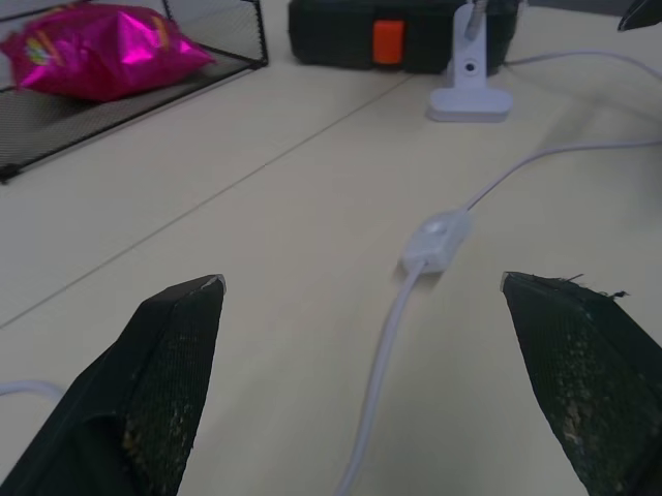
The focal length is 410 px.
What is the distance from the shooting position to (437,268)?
214mm

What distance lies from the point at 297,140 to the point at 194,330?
297mm

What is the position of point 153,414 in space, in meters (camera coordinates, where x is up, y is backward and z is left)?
(-0.026, -0.063, 0.028)

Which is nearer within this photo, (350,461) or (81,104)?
(350,461)

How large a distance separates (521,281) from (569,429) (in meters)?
0.033

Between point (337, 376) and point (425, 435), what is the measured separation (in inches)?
1.87

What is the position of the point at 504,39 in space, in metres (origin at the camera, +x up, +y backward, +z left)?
(0.207, -0.395, -0.170)

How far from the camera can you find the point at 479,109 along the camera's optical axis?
13.75 inches

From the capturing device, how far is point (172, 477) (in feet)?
0.224

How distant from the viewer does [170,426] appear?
68mm

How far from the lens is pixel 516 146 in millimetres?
326

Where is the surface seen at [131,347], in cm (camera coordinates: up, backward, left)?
(-1.6, -6.5, 3.2)

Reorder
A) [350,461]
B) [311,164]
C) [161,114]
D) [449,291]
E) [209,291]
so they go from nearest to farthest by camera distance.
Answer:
[209,291], [350,461], [449,291], [311,164], [161,114]

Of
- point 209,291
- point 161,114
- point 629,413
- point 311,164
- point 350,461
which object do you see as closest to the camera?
point 629,413

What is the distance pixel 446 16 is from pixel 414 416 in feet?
1.201

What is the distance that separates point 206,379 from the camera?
89mm

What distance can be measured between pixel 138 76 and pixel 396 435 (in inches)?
16.94

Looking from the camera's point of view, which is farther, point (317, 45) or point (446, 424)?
point (317, 45)

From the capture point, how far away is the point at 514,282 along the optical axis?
9.9 centimetres

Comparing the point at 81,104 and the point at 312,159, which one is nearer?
the point at 312,159

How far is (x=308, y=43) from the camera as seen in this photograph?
0.442 m

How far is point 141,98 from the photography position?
1.443 feet
